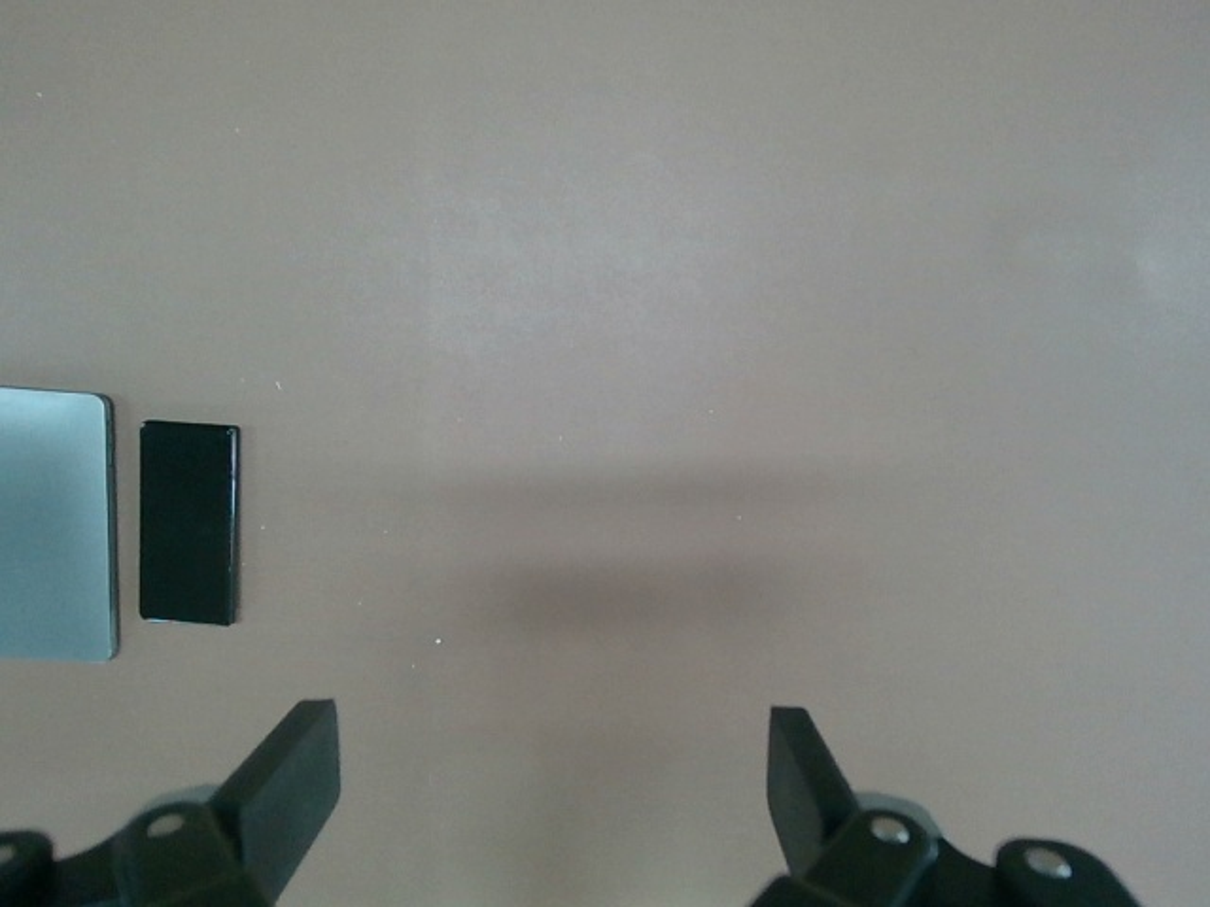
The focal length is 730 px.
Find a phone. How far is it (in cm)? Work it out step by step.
Position in the image: (186, 458)
Opposite edges: (190, 424), (190, 620)
Size in the image = 620 - 424 = 196 px
Actual size ≈ 15.5 cm
Depth = focal length * actual size / size in the image = 730 * 15.5 / 196 = 57.7 cm
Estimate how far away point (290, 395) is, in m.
0.557
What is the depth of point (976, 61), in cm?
53.6
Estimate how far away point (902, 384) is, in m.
0.565
